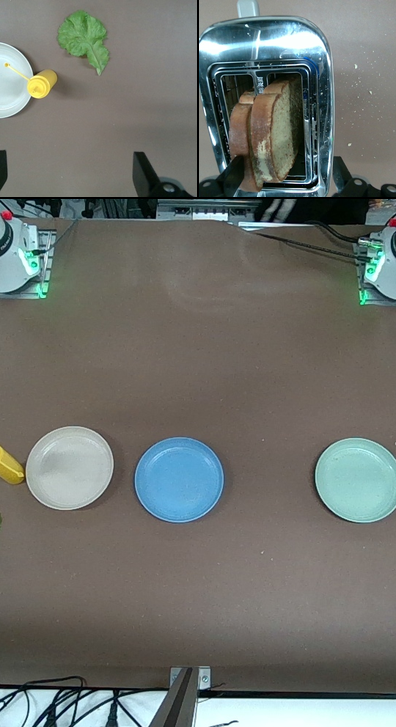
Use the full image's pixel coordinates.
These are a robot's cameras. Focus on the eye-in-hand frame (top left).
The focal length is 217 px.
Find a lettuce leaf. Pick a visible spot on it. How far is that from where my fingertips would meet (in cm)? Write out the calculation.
Where the fingertips would meet: at (72, 156), depth ≈ 16.4 cm
Lettuce leaf: at (83, 40), depth ≈ 55.3 cm
Ahead = object depth − fingertip depth = 55.3 − 16.4 = 38.9 cm
Right of the fingertips ≈ 0.4 cm
Down from the fingertips ≈ -15.7 cm
Total distance = √(ahead² + right² + down²) = √(38.9² + 0.4² + (-15.7)²) = 42.0 cm
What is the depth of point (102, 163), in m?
0.615
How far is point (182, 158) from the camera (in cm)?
61.7
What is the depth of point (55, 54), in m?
0.573
